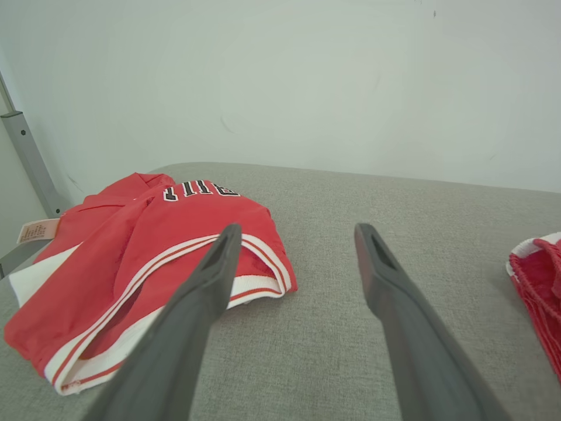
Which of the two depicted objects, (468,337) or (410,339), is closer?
(410,339)

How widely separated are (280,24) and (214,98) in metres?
0.19

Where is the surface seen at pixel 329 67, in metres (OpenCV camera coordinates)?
(0.089, -0.265, 0.512)

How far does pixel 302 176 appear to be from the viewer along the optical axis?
16.25 inches

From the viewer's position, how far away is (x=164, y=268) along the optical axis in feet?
0.71

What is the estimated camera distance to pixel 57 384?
0.539 ft

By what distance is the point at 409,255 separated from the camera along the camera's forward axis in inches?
10.07

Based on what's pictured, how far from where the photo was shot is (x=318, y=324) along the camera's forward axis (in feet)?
0.67

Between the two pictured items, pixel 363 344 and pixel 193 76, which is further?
pixel 193 76

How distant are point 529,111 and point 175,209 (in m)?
0.63

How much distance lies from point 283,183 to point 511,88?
1.495 ft

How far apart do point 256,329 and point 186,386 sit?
142 mm

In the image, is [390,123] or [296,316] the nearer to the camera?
[296,316]

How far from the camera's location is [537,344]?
0.18 metres

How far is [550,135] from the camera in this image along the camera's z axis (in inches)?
19.64

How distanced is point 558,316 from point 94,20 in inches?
31.31

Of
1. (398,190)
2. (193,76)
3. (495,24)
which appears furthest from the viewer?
(193,76)

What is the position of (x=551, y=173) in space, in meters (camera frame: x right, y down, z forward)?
(0.547, -0.073, 0.533)

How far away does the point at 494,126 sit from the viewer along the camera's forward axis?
20.09 inches

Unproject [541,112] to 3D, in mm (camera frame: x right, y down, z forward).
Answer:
(481, -181, 483)

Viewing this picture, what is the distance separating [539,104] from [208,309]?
67.0cm

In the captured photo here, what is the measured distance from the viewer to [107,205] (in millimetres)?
288

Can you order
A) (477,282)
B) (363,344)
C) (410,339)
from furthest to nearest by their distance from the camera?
(477,282)
(363,344)
(410,339)
